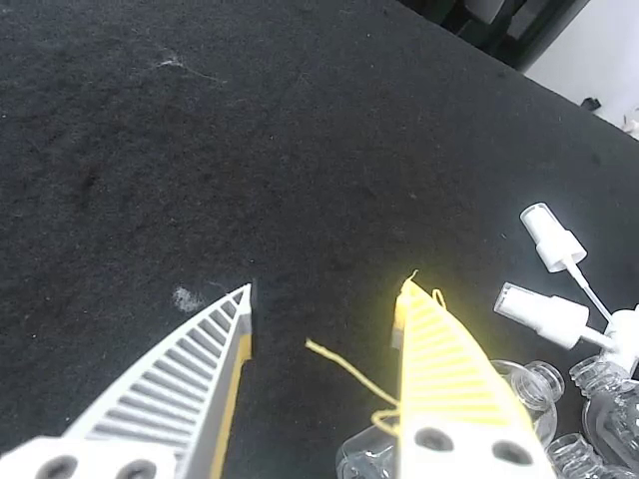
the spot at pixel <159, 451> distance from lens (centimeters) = 7.4
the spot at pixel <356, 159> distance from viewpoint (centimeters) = 28.4
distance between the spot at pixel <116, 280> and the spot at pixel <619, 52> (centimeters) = 187.9
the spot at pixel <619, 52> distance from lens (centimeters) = 154.1
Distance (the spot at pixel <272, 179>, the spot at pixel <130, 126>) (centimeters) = 8.0
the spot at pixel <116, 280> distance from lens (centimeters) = 19.6
